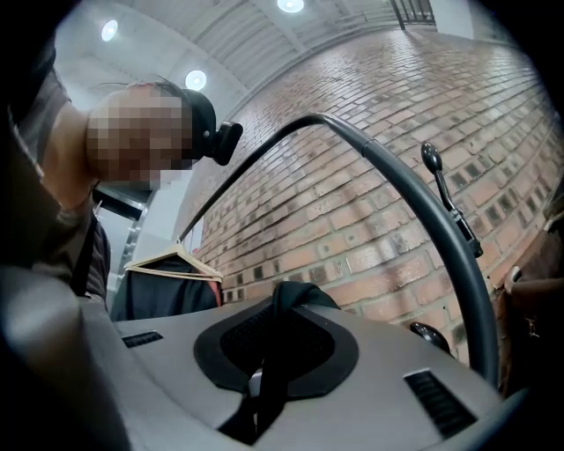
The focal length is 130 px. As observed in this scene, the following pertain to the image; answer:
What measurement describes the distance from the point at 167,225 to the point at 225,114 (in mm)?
3416

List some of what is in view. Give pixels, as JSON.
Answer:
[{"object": "wooden hanger", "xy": [180, 249]}, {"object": "peg", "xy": [449, 207]}]

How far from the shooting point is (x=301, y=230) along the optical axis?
42.0cm

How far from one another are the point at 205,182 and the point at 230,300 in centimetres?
146.5

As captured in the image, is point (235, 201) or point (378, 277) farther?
point (235, 201)

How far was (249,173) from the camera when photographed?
787 mm

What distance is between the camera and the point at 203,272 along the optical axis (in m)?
0.56

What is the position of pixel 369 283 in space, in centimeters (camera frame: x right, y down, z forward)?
(19.8, 13.3, 25.7)

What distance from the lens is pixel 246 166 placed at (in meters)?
0.35

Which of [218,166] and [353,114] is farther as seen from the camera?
[218,166]

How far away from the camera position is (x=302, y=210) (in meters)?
0.44

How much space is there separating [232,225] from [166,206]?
2.35m

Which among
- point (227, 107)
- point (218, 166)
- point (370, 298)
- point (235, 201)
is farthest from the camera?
point (227, 107)

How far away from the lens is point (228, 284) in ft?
1.79

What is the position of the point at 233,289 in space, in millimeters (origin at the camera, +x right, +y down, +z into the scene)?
(-206, 276, 516)

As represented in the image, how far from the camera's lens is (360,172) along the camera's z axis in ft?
1.18

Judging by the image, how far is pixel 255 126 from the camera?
118.0cm

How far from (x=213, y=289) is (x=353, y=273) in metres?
0.57
